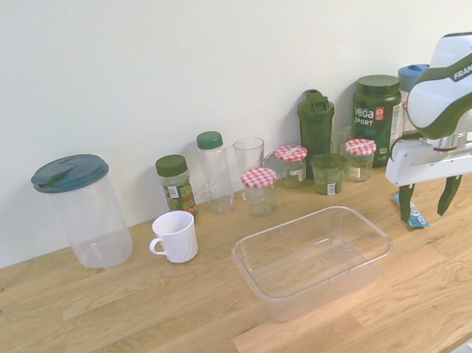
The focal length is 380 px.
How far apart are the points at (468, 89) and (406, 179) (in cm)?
25.3
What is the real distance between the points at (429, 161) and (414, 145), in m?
0.049
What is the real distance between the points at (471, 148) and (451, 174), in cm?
5.9
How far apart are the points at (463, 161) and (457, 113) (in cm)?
25.4
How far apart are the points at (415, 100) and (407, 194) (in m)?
0.234
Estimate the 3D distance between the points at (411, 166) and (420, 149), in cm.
3.3
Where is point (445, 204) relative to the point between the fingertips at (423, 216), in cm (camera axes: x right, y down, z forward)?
4.1, -2.3, -1.5
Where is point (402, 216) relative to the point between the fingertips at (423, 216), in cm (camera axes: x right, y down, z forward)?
-4.8, 0.1, -1.5
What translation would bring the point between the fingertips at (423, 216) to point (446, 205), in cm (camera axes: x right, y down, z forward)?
4.4, -2.2, -1.3
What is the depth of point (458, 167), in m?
0.732
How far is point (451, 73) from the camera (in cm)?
49.0
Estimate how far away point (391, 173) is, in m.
0.703
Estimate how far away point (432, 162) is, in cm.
70.8
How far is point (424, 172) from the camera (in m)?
0.714
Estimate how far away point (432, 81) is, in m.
0.518
